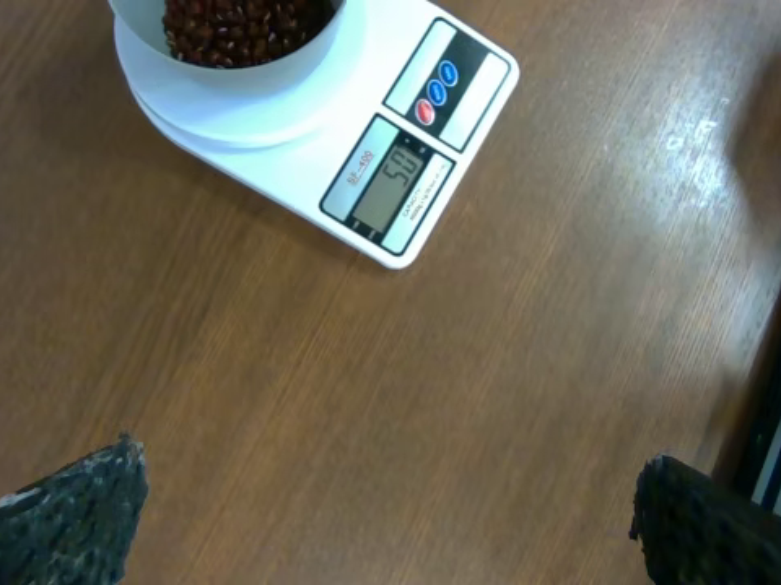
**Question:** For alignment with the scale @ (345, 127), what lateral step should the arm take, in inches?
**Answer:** Left: 1.2 inches.

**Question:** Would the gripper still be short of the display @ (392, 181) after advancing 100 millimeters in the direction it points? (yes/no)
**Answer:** Yes.

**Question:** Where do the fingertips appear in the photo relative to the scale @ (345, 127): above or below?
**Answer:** Below.

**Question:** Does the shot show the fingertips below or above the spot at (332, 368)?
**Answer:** Below.

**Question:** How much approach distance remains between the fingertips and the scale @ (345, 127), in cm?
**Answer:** 24.5 centimeters.

